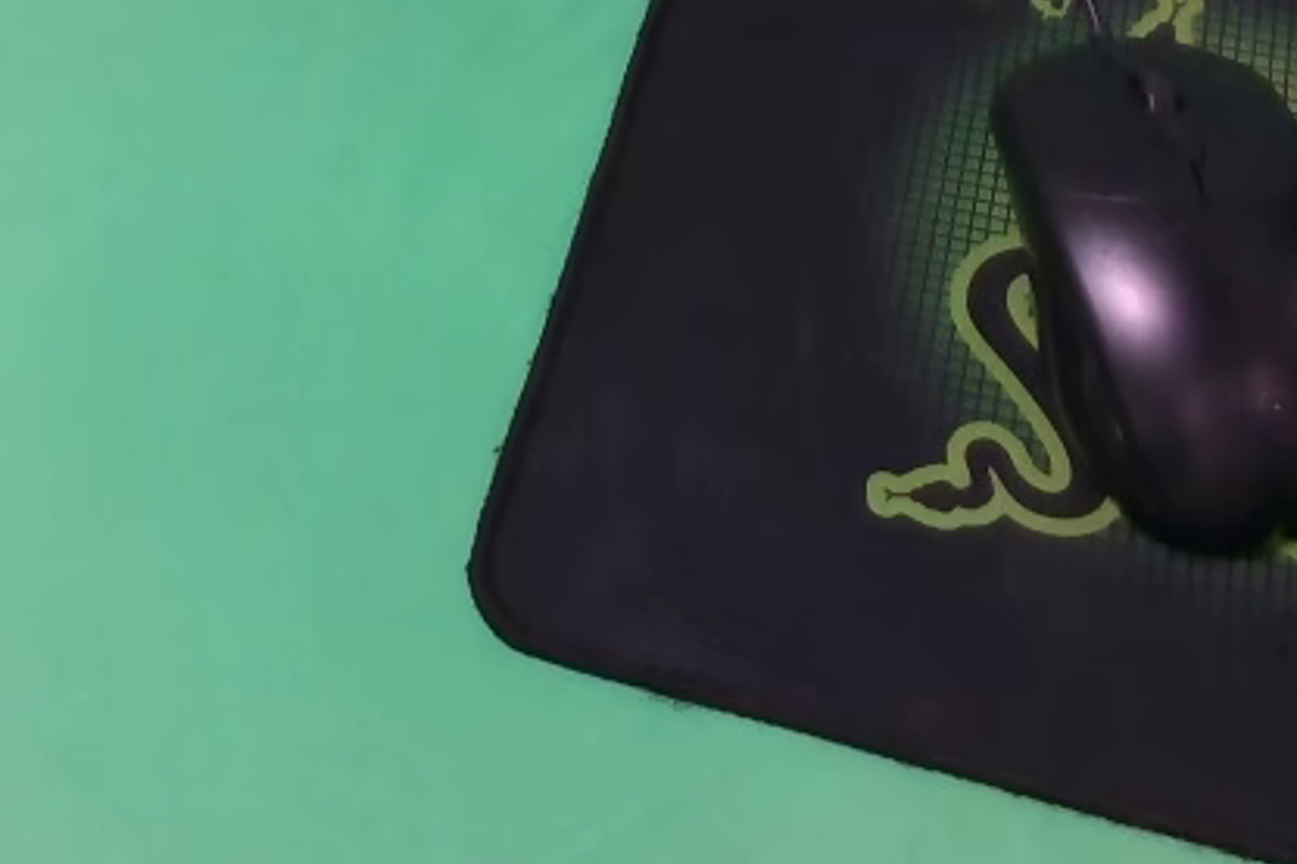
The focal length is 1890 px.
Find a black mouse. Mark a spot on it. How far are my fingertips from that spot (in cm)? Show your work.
Where the fingertips would meet: at (508, 714), depth: about 12.4 cm
Black mouse: at (1170, 194), depth: about 37.0 cm
Ahead = object depth - fingertip depth = 37.0 - 12.4 = 24.6 cm
Right of the fingertips: about 13.6 cm
Down from the fingertips: about -4.2 cm
Total distance = sqrt(ahead^2 + right^2 + down^2) = sqrt(24.6^2 + 13.6^2 + (-4.2)^2) = 28.4 cm
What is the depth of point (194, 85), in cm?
43.8
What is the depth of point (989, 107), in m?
0.412
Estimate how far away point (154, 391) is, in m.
0.396
